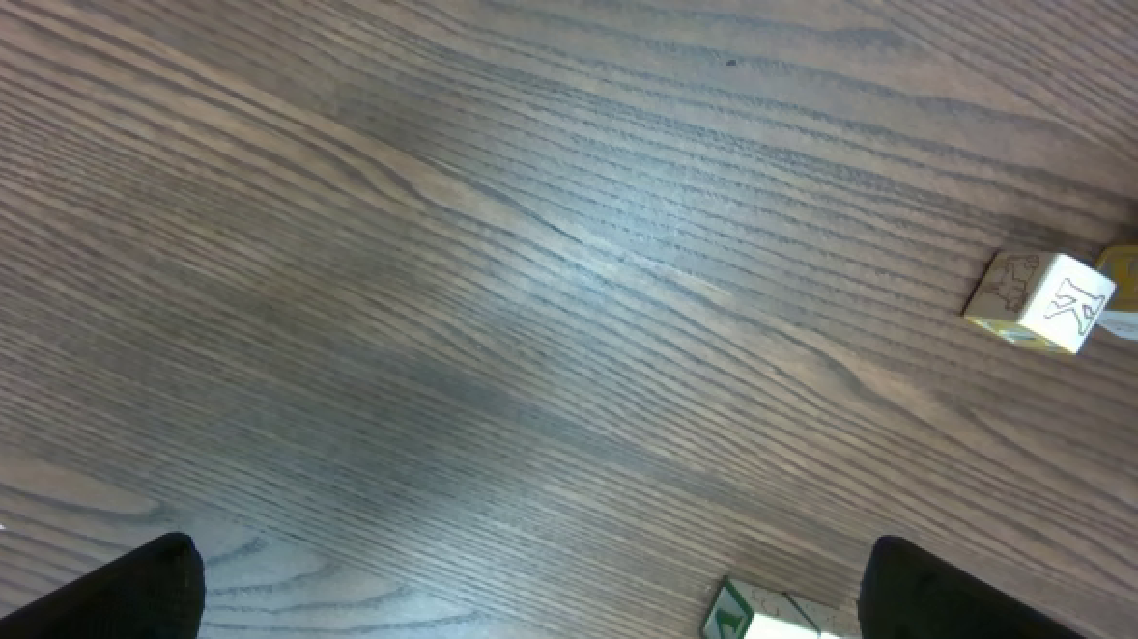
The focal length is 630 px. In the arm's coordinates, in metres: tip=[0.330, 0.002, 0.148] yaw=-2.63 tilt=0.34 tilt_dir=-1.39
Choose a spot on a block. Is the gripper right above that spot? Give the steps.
Block: at (1042, 298)
Spot straight below the gripper: (474, 379)
Gap right in the picture ≈ 0.214 m
Gap up in the picture ≈ 0.034 m
Picture right, in the arm's axes = (cos(yaw), sin(yaw)) = (cos(-2.63), sin(-2.63)) = (-0.872, -0.490)
Picture up, in the arm's axes = (-sin(yaw), cos(yaw)) = (0.490, -0.872)
Move = gap right · picture right + gap up · picture up = 0.214 · (-0.872, -0.490) + 0.034 · (0.490, -0.872) = (-0.170, -0.135) m
Goal = tip + move = (0.330, 0.002) + (-0.170, -0.135) = (0.160, -0.133) m
Length of the move = √((-0.170)² + (-0.135)²) = 0.217 m
Lined up (within 0.02 m)? 0.217 ≥ 0.02, so no
